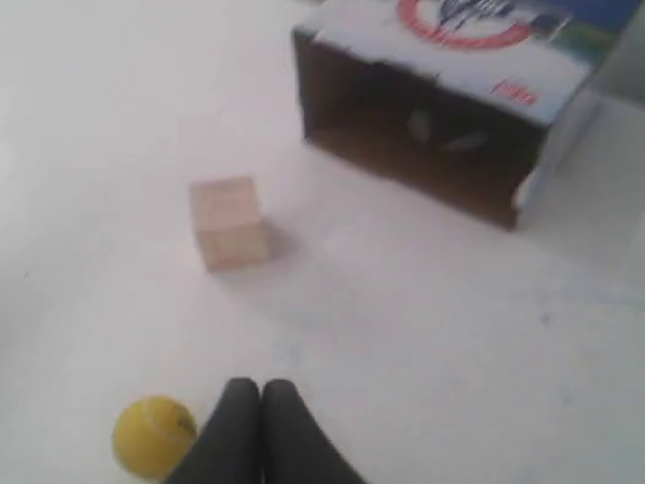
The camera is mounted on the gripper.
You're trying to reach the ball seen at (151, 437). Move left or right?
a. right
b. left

b

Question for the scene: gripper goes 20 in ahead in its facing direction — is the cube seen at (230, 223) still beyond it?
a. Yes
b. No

b

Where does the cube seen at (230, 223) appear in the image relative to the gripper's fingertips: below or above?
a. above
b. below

a

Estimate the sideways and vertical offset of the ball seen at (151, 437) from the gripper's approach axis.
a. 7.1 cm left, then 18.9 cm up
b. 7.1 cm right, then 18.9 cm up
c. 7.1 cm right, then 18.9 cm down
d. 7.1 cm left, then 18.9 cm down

d

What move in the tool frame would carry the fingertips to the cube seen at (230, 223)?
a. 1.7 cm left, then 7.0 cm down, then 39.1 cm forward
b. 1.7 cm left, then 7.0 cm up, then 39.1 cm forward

a

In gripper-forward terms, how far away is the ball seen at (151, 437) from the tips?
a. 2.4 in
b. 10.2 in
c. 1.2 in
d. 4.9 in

b

